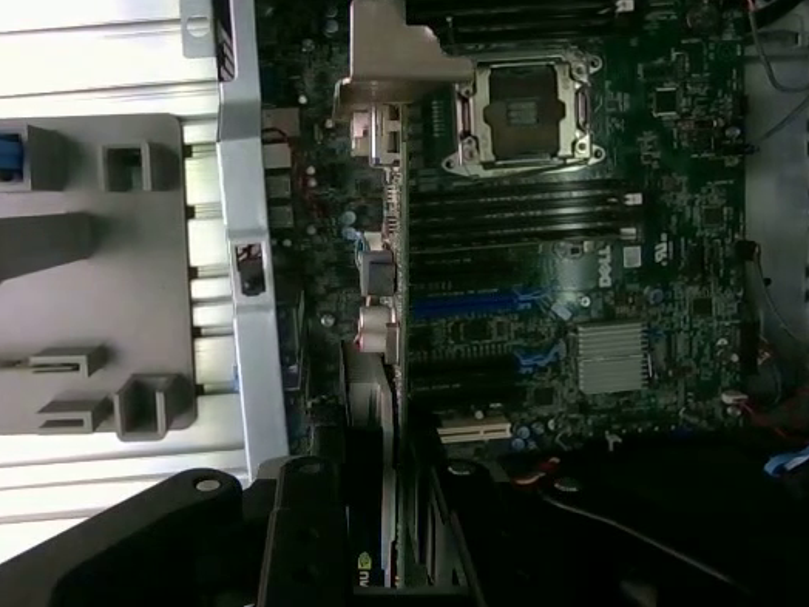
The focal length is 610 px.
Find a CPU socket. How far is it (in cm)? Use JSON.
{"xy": [524, 110], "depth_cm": 37.3}
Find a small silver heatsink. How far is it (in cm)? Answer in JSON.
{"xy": [610, 348], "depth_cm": 38.7}
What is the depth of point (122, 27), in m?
0.384
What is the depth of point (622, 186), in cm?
38.0
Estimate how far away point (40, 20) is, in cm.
38.3
